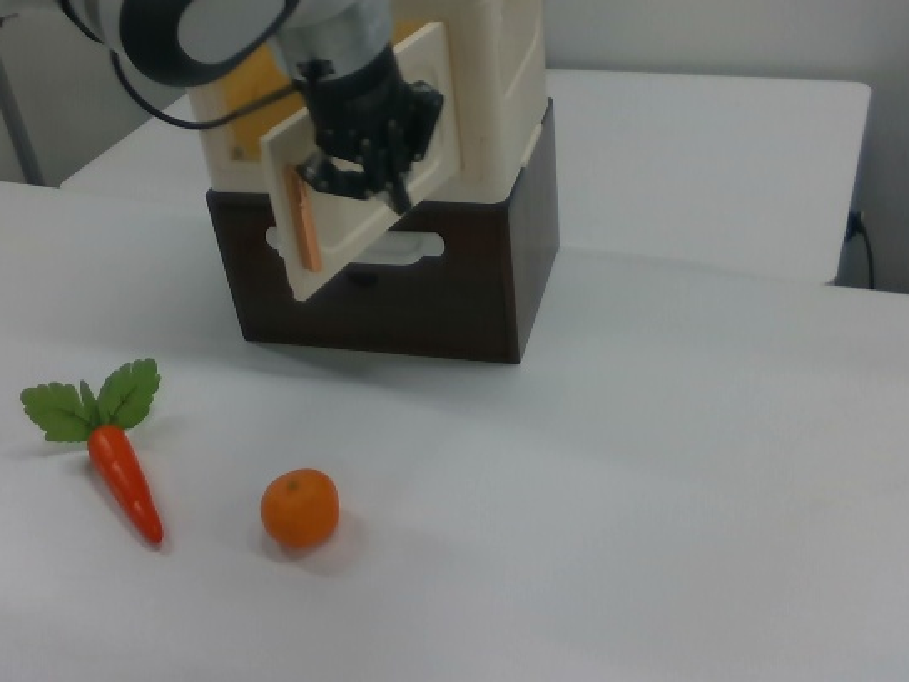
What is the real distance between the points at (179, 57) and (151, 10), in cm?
3.1
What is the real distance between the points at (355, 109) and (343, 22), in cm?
7.7
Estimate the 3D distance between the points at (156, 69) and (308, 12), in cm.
10.8
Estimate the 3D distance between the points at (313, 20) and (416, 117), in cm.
17.3
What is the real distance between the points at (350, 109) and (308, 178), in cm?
8.1
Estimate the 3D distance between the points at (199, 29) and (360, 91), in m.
0.154
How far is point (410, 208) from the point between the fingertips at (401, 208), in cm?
1.2
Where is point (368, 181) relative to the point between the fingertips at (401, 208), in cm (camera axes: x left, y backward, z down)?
2.7, 4.7, -1.8
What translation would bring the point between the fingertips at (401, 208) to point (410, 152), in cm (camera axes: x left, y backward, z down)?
-0.6, 4.1, -4.1
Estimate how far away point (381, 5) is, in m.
0.674
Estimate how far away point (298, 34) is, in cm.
65.1
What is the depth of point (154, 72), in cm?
59.1
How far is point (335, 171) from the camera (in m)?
0.772
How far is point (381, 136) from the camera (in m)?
0.772
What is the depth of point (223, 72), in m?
0.607
